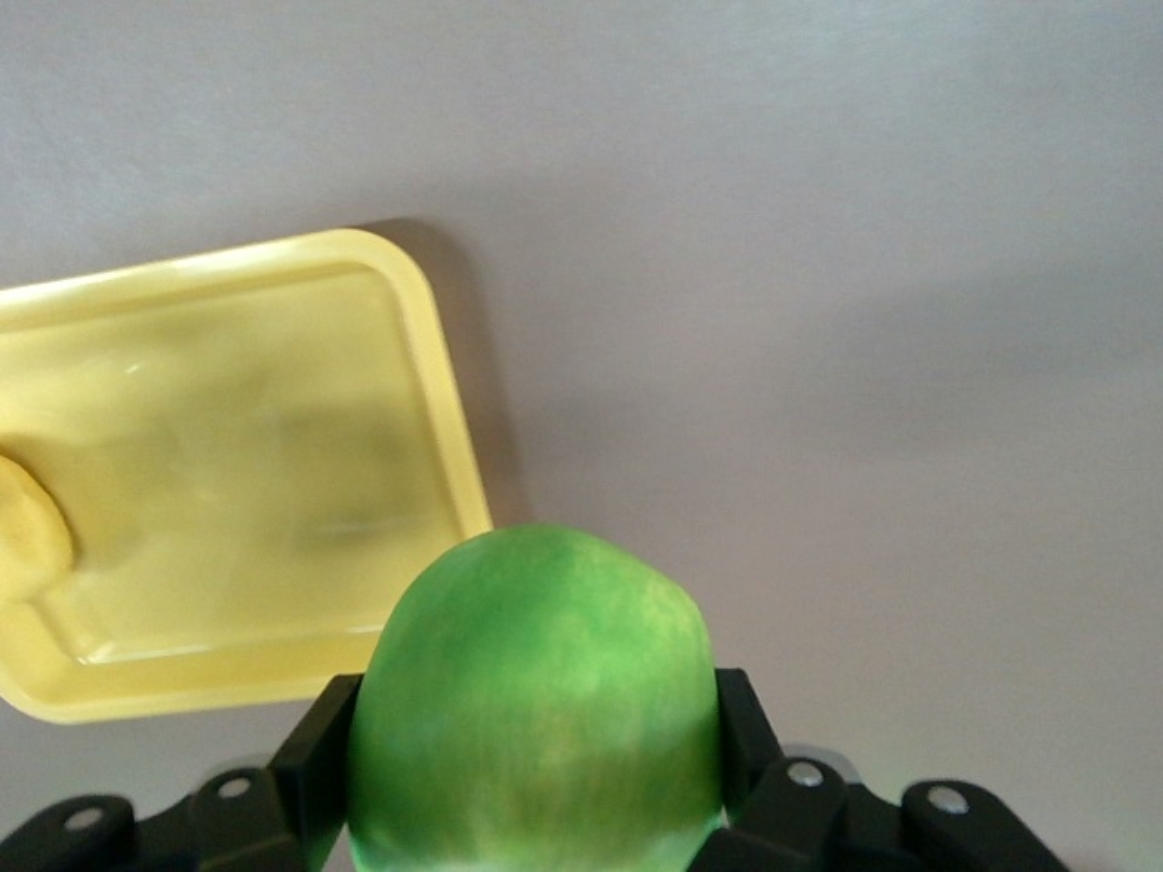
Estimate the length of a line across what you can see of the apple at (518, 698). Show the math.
Real size ~ 6.8 cm
Edge pixels: (358, 698), (715, 698)
Size in the image = 715 - 358 = 357 px
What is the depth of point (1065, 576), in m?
0.410
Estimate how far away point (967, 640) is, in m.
0.431
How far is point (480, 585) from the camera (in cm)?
13.7
